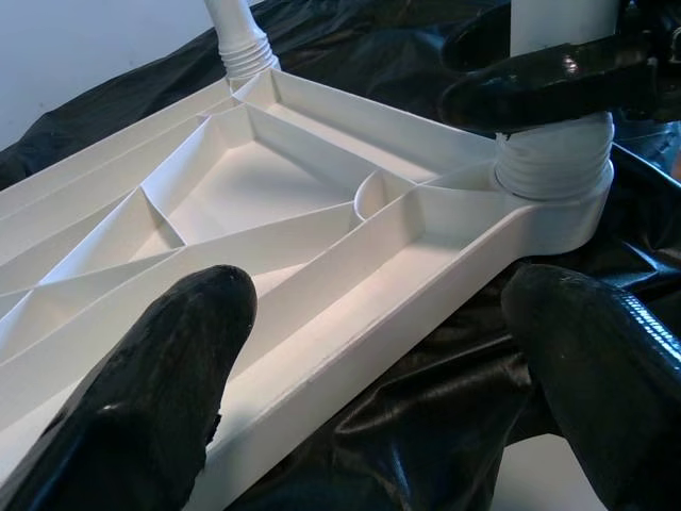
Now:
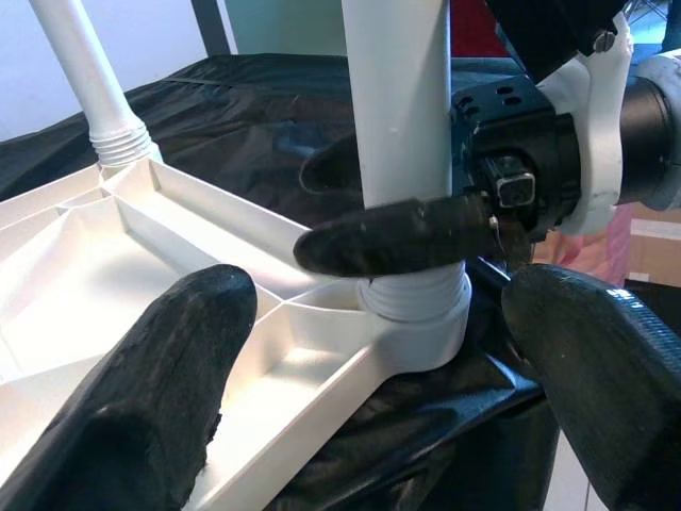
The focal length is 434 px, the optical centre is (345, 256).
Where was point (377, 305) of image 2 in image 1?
[512, 184]
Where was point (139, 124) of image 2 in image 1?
[263, 35]
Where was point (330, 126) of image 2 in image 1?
[447, 27]
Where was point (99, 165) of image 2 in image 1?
[227, 78]
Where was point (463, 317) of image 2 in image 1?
[601, 201]
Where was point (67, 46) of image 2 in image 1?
out of view
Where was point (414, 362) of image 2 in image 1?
[545, 244]
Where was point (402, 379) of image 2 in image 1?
[531, 261]
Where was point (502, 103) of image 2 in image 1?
out of view
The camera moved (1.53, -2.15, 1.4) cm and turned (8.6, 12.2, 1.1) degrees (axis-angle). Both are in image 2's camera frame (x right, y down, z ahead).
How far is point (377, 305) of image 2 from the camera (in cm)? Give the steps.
Match in image 1: (512, 184)
Lens distortion: small
Without the rotation = (512, 184) rotated by (-8.6, -12.2, -1.1) degrees = (410, 250)
Disparity in y = 250 - 305 = -55 px
Pixels from centre = 250 - 256 = -6 px
Depth = (focal length × move down - pixels from centre × move ahead) / disparity = (434 × (-2.15) - (-6) × 1.4) / (-55) = (-933.1 - (-8.4)) / (-55) = -924.7 / (-55) = 16.8 cm
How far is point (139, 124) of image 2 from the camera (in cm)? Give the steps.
Match in image 1: (263, 35)
Lens distortion: small
Without the rotation = (263, 35) rotated by (-8.6, -12.2, -1.1) degrees = (167, 103)
Disparity in x = 167 - 139 = 28 px
Pixels from centre = 167 - 345 = -178 px
Depth = (focal length × move right - pixels from centre × move ahead) / disparity = (434 × 1.53 - (-178) × 1.4) / 28 = (664.02 - (-249.2)) / 28 = 913.22 / 28 = 32.6 cm
